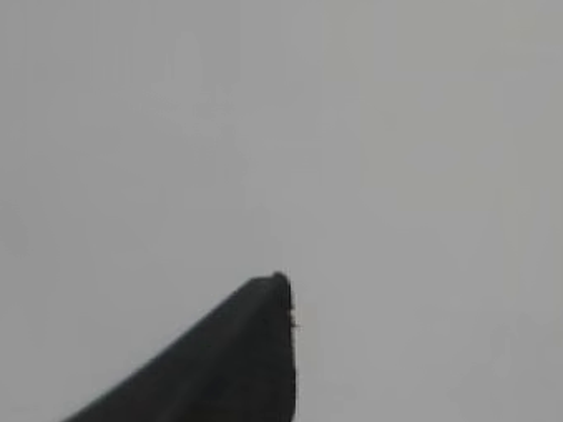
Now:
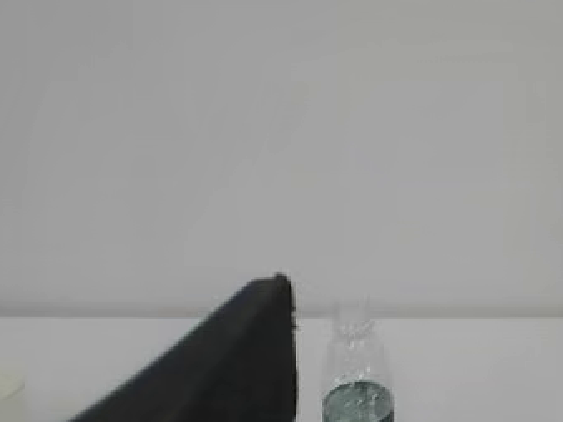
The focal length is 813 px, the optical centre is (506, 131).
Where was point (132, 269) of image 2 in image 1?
out of view
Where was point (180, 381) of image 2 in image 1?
on the gripper
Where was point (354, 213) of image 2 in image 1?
out of view
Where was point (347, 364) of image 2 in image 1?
out of view
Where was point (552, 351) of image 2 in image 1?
out of view
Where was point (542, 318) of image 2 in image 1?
out of view
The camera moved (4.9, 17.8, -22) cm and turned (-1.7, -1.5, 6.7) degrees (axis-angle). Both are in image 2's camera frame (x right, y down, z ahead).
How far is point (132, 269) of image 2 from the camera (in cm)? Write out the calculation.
In image 1: out of view, so can't triangulate
Depth by eye ~ 72.8 cm
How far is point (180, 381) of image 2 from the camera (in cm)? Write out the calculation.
In image 1: it moves with the camera, so can't triangulate
Depth by eye ~ 9.2 cm
